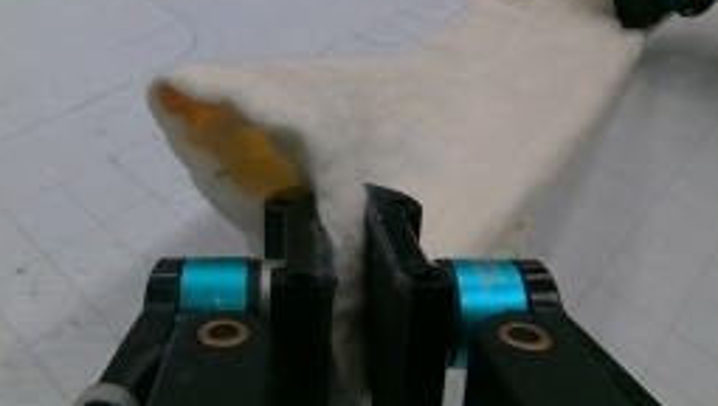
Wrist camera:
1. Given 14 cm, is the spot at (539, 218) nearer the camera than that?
no
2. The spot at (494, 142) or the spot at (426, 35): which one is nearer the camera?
spot at (494, 142)
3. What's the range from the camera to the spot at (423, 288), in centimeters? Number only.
8.0
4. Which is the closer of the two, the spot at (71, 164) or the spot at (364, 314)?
spot at (364, 314)
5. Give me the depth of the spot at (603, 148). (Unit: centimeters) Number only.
25.6
